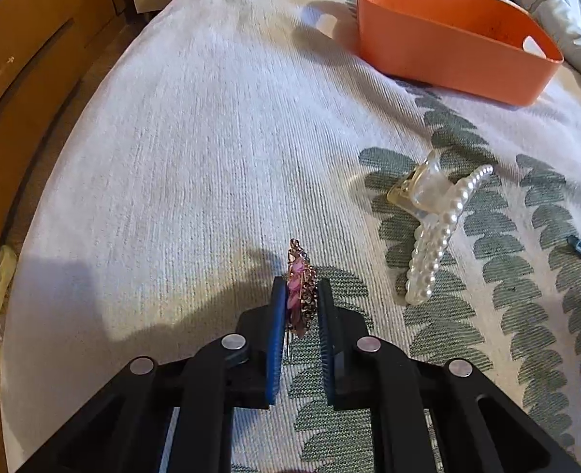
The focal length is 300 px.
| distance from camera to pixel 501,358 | 126mm |
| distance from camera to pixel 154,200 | 154mm |
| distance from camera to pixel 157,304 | 131mm |
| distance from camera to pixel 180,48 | 221mm |
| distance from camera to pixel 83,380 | 113mm |
